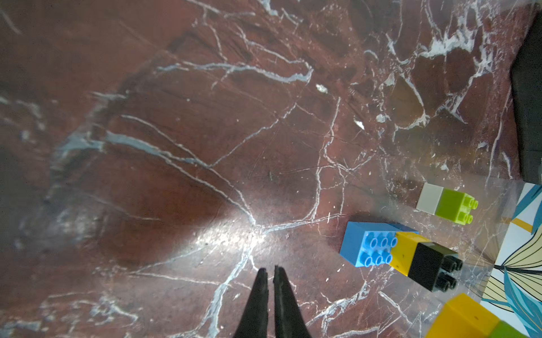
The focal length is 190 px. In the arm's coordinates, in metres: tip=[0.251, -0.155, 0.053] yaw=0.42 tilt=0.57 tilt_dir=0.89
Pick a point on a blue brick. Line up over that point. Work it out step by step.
Blue brick: at (369, 246)
Spot straight below the gripper: (241, 236)
Error right in the image ≈ 0.108 m
Error up in the image ≈ -0.028 m
Image right, in the arm's axes = (cos(yaw), sin(yaw)) = (cos(0.42), sin(0.42)) = (0.913, 0.408)
Image up, in the arm's axes = (-sin(yaw), cos(yaw)) = (-0.408, 0.913)
Move = error right × image right + error up × image up = 0.108 × (0.913, 0.408) + (-0.028) × (-0.408, 0.913) = (0.110, 0.018) m
Target = tip + move = (0.251, -0.155) + (0.110, 0.018) = (0.361, -0.137) m
Length of the move = √(0.110² + 0.018²) = 0.111 m
Already lined up (within 0.02 m)? 0.111 ≥ 0.02, so no
